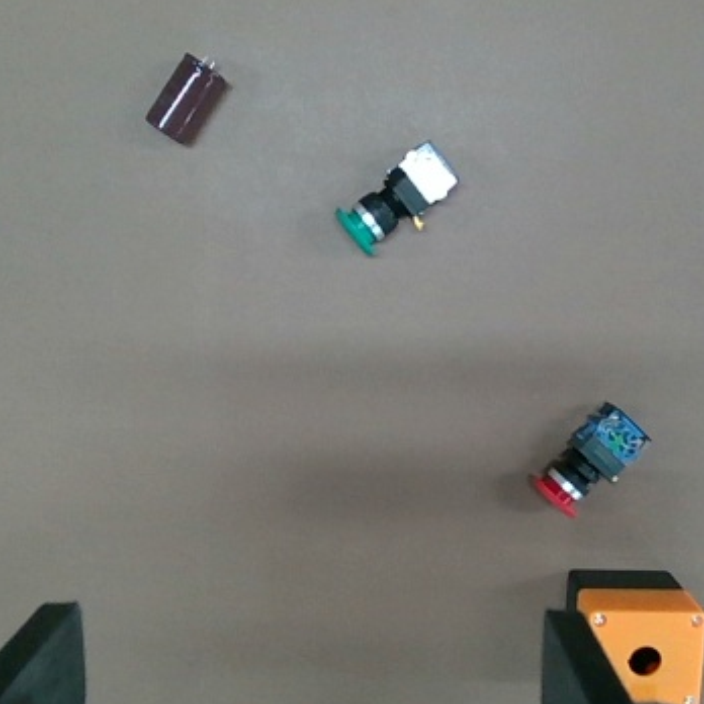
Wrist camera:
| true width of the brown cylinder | 3cm |
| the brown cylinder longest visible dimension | 5cm |
